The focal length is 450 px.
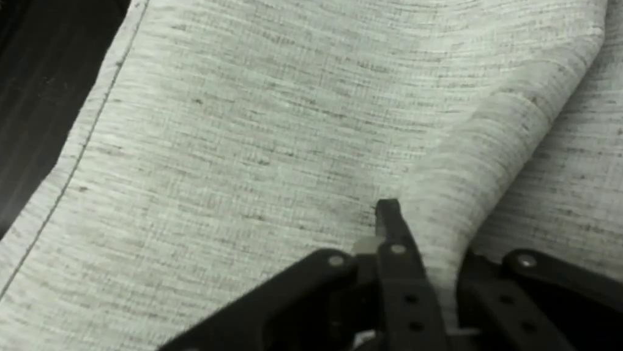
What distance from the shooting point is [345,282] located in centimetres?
11.8

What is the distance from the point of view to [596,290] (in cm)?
10.6

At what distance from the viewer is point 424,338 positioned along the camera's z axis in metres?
0.085

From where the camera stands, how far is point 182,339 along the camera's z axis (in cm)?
9.2

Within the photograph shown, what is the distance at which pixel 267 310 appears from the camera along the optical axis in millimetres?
100

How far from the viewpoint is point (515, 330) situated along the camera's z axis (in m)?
0.088

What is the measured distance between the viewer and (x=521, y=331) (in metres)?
0.087

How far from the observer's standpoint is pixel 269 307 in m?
0.101

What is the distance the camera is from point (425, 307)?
0.312 ft
